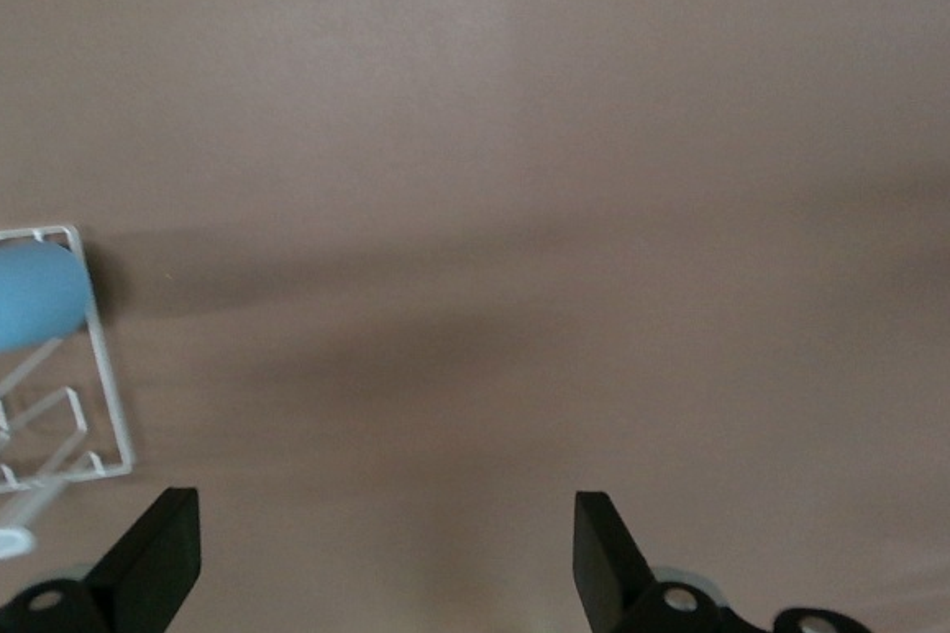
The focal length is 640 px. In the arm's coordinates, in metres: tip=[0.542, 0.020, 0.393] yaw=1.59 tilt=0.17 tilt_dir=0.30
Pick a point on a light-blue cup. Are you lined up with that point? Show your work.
Light-blue cup: at (0, 299)
Where the gripper would land: (395, 221)
Gap right in the picture ≈ -0.257 m
Gap up in the picture ≈ -0.019 m
Picture right, in the arm's axes = (cos(yaw), sin(yaw)) = (cos(1.59), sin(1.59)) = (-0.019, 1.000)
Picture up, in the arm's axes = (-sin(yaw), cos(yaw)) = (-1.000, -0.019)
Move = gap right × picture right + gap up × picture up = -0.257 × (-0.019, 1.000) + (-0.019) × (-1.000, -0.019) = (0.024, -0.257) m
New position = tip + move = (0.542, 0.020) + (0.024, -0.257) = (0.566, -0.237) m
Length of the move = √(0.024² + (-0.257)²) = 0.258 m
Lined up (within 0.02 m)? 0.258 ≥ 0.02, so no
